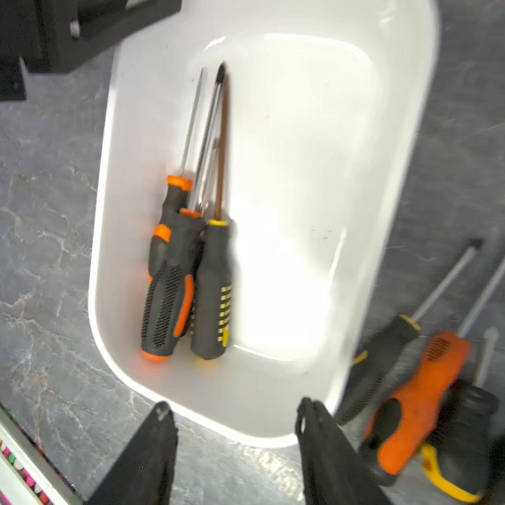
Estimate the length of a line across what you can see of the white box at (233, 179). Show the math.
Physical span ≈ 16.4 cm
Endpoints: (102, 144), (394, 222)
Span in pixels = sqrt((394 - 102)^2 + (222 - 144)^2) = 302 px
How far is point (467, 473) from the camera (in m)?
0.183
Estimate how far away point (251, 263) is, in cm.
23.7
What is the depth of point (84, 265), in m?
0.286
